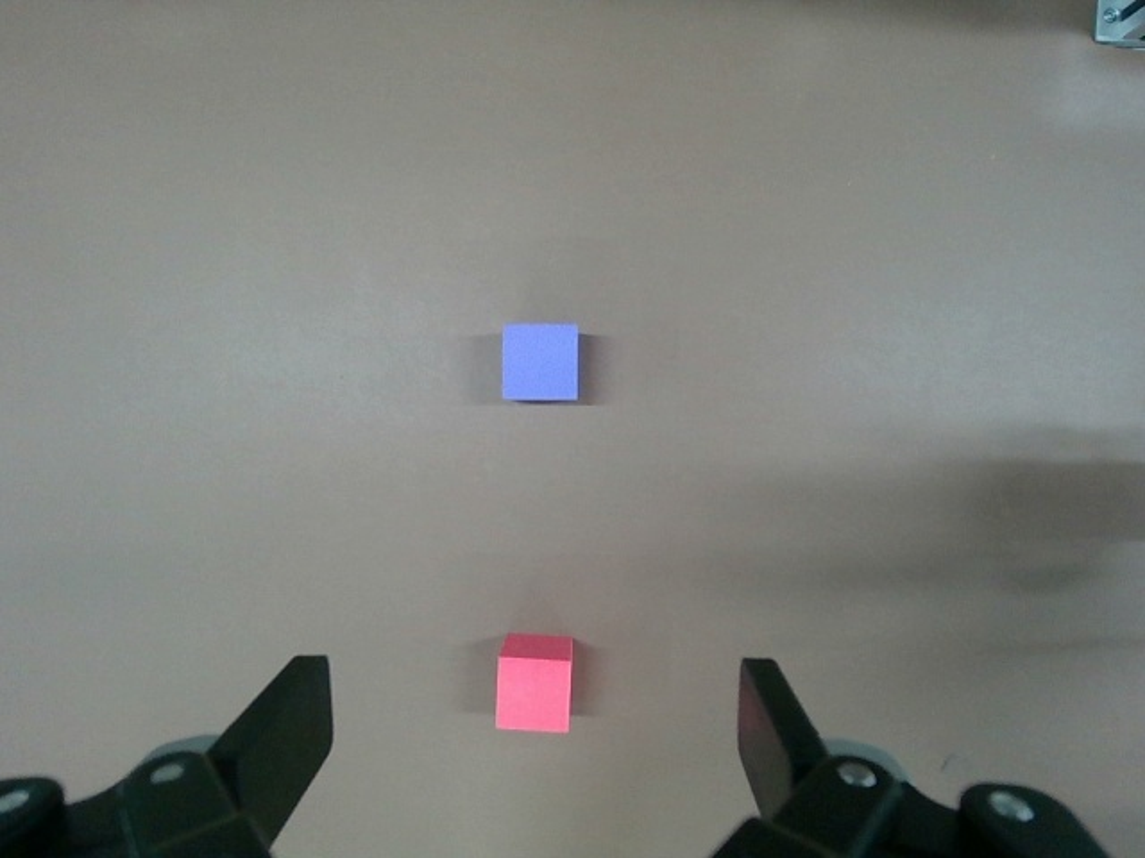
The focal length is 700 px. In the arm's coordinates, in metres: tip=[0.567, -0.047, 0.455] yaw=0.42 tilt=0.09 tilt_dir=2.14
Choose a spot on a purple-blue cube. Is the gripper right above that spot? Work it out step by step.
Purple-blue cube: at (539, 353)
Going straight down, the gripper lands at: (574, 504)
Error right in the picture ≈ -0.025 m
Error up in the picture ≈ 0.128 m
Picture right, in the arm's axes = (cos(yaw), sin(yaw)) = (cos(0.42), sin(0.42)) = (0.913, 0.408)
Picture up, in the arm's axes = (-sin(yaw), cos(yaw)) = (-0.408, 0.913)
Move = error right * picture right + error up * picture up = -0.025 * (0.913, 0.408) + 0.128 * (-0.408, 0.913) = (-0.075, 0.107) m
Target = tip + move = (0.567, -0.047) + (-0.075, 0.107) = (0.492, 0.060) m
Length of the move = sqrt((-0.075)^2 + 0.107^2) = 0.131 m
Lined up (within 0.02 m)? 0.131 >= 0.02, so no
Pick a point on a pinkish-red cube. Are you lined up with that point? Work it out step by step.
Pinkish-red cube: at (534, 662)
Going straight down, the gripper lands at: (574, 504)
Error right in the picture ≈ -0.034 m
Error up in the picture ≈ -0.124 m
Picture right, in the arm's axes = (cos(yaw), sin(yaw)) = (cos(0.42), sin(0.42)) = (0.913, 0.408)
Picture up, in the arm's axes = (-sin(yaw), cos(yaw)) = (-0.408, 0.913)
Move = error right * picture right + error up * picture up = -0.034 * (0.913, 0.408) + (-0.124) * (-0.408, 0.913) = (0.020, -0.127) m
Target = tip + move = (0.567, -0.047) + (0.020, -0.127) = (0.587, -0.174) m
Length of the move = sqrt(0.020^2 + (-0.127)^2) = 0.129 m
Lined up (within 0.02 m)? 0.129 >= 0.02, so no
